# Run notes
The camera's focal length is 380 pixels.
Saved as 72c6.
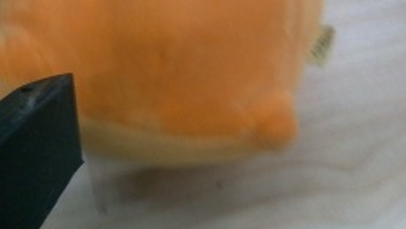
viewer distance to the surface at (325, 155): 18.8cm
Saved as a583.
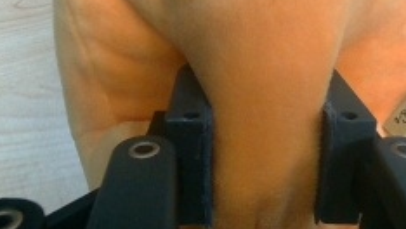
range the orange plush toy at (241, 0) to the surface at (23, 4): 16.4cm
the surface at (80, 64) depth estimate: 10.0cm
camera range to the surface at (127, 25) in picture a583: 9.3cm
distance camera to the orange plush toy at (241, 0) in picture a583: 7.6cm
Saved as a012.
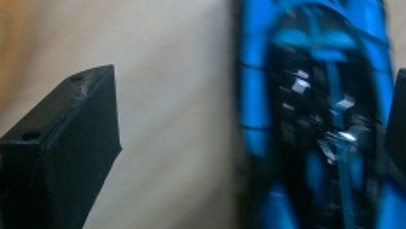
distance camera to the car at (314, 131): 13.9cm
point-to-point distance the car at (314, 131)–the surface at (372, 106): 2.5cm
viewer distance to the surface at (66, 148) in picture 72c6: 9.2cm
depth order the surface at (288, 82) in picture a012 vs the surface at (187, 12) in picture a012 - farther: the surface at (187, 12) in picture a012
